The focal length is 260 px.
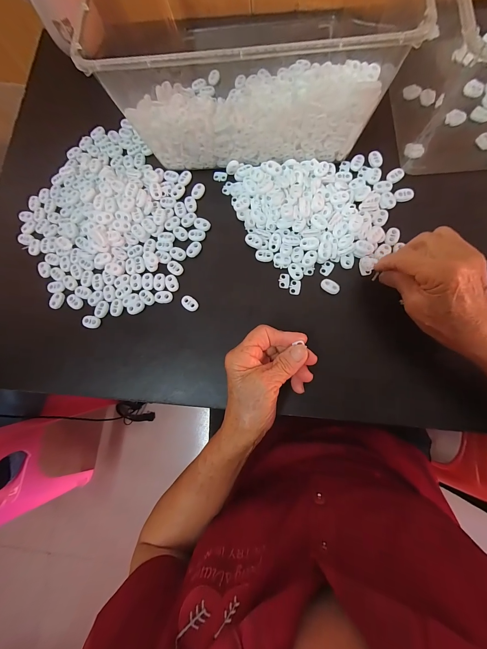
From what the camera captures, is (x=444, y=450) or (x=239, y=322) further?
(x=444, y=450)

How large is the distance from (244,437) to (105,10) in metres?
0.64

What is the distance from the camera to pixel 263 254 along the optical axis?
1.065ft

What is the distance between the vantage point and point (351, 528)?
225 millimetres

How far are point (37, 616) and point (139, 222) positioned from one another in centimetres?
192.4

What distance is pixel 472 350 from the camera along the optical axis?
22.3cm

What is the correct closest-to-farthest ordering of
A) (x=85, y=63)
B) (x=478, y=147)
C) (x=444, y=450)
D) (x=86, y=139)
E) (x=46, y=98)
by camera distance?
(x=85, y=63) → (x=478, y=147) → (x=86, y=139) → (x=46, y=98) → (x=444, y=450)

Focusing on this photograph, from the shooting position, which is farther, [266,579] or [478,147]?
[478,147]

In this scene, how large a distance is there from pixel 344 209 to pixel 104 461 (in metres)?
1.28

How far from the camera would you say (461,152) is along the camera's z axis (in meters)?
0.33

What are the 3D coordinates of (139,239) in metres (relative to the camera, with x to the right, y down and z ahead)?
(-0.138, -0.113, 0.341)

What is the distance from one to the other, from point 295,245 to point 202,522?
1.089 feet

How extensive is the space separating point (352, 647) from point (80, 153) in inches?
22.87

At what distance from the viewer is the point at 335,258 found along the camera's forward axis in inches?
12.49

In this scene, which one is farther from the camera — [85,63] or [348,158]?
[348,158]

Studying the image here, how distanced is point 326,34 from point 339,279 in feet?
1.31

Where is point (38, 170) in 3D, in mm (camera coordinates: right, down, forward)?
(-369, -278, 465)

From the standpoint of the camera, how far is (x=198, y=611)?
0.19 m

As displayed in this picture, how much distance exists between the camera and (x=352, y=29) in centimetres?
37.6

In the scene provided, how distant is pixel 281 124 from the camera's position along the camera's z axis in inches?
11.17

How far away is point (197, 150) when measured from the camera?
32.6 cm

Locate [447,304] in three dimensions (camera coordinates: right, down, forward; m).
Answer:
(0.175, -0.017, 0.221)

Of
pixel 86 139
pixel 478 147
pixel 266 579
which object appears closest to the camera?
pixel 266 579
